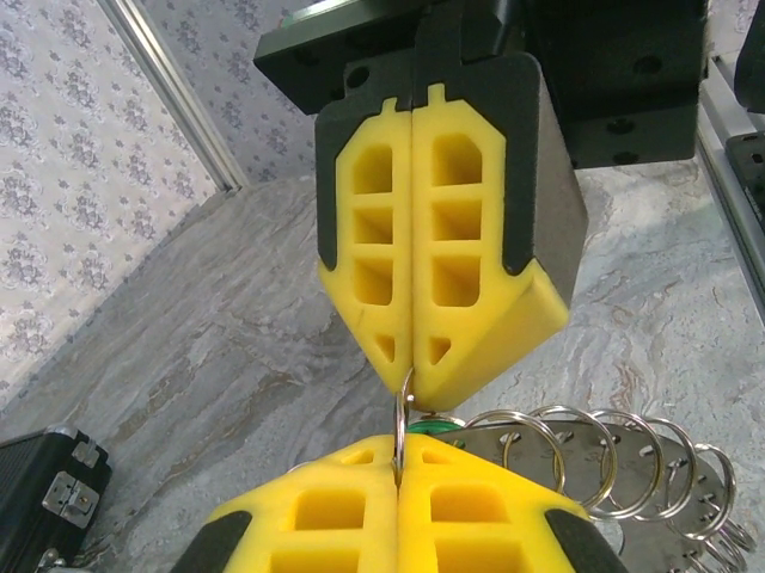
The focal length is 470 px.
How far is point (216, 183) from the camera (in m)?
0.876
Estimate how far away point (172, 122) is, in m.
0.796
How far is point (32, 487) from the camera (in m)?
0.318
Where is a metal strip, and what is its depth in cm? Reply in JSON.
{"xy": [136, 23], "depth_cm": 71.7}
